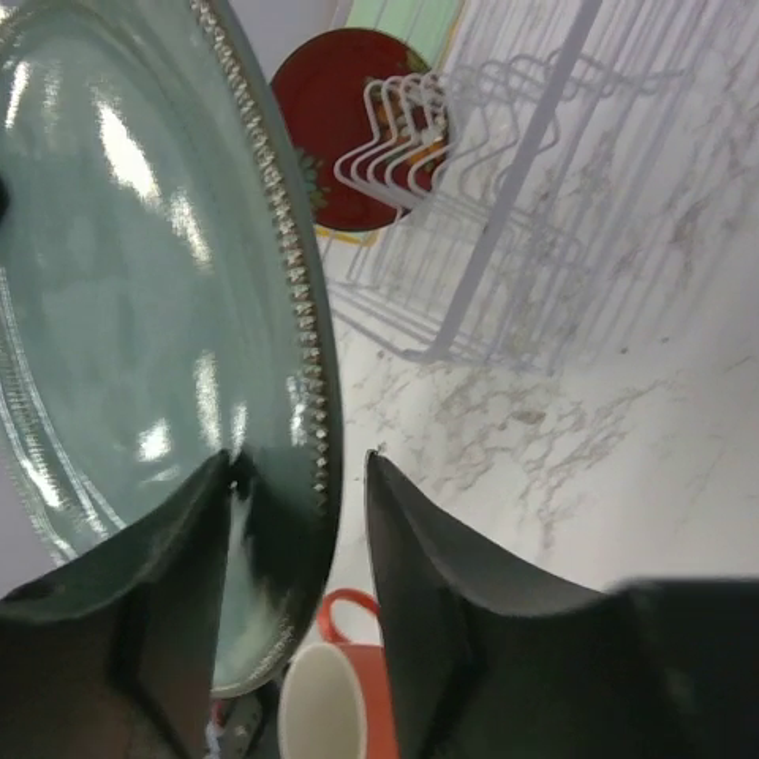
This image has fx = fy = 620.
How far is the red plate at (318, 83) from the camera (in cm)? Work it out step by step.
Physical span: about 15.4 cm
Edge pixels: (319, 223), (359, 29)
Span in the image = sqrt((359 - 319)^2 + (223 - 29)^2) = 198 px
Distance from the camera = focal length * physical span / span in the image = 620 * 15.4 / 198 = 48.2 cm
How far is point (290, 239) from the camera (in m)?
0.11
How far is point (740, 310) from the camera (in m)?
0.29
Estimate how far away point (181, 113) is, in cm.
12.9
